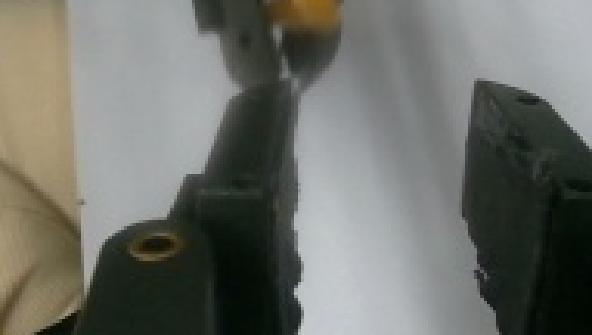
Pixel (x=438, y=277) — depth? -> 10.8 inches
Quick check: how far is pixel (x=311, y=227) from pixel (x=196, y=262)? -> 8.6 inches
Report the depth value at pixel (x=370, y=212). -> 11.3 inches
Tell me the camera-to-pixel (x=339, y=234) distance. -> 11.2 inches
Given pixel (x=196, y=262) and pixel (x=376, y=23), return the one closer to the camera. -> Pixel (x=196, y=262)
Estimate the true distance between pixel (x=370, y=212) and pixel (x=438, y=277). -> 1.5 inches
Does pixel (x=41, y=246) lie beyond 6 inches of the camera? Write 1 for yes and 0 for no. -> 1
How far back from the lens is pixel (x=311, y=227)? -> 11.3 inches
